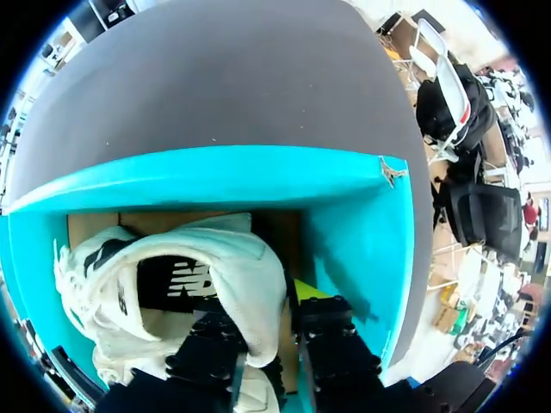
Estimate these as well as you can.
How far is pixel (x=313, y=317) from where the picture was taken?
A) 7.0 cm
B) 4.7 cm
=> A
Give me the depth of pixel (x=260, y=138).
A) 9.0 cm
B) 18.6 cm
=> B
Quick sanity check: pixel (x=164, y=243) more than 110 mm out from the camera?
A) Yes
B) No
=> B
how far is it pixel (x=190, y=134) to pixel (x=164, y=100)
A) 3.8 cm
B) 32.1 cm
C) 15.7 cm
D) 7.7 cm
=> D
